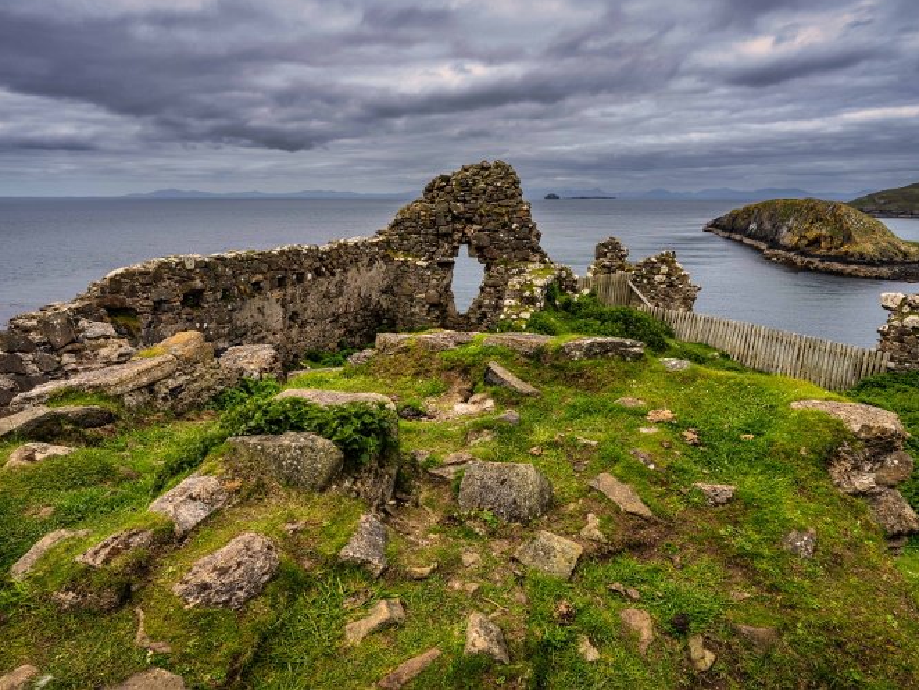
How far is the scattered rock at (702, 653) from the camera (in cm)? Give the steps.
Edges: (688, 638), (709, 669)
Real size ≈ 33.5 cm
Apparent size = sqrt((709 - 688)^2 + (669 - 638)^2) = 37 px
Focal length ≈ 600 px
Distance = focal length * real size / apparent size = 600 * 33.5 / 37 = 543.2 cm
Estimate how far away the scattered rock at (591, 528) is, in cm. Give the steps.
Edges: (593, 513), (593, 542)
Real size ≈ 32.2 cm
Apparent size = 542 - 513 = 29 px
Distance = focal length * real size / apparent size = 600 * 32.2 / 29 = 666.2 cm
